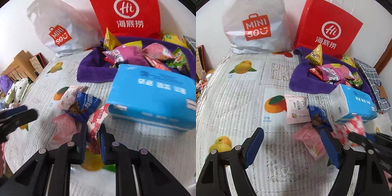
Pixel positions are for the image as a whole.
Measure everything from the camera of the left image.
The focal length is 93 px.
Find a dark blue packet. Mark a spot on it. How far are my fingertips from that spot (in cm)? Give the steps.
Where the fingertips would meet: pixel (93, 128), depth ≈ 12.9 cm
Dark blue packet: pixel (86, 105), depth ≈ 17.8 cm
Ahead = object depth − fingertip depth = 17.8 − 12.9 = 4.9 cm
Right of the fingertips ≈ -1.4 cm
Down from the fingertips ≈ -3.0 cm
Distance = √(ahead² + right² + down²) = √(4.9² + (-1.4)² + (-3.0)²) = 5.9 cm
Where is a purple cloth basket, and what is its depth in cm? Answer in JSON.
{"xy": [91, 72], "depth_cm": 20.7}
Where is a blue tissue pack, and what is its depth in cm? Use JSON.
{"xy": [154, 93], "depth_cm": 10.1}
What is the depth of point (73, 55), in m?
0.359
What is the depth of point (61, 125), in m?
0.167
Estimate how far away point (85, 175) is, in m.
0.119
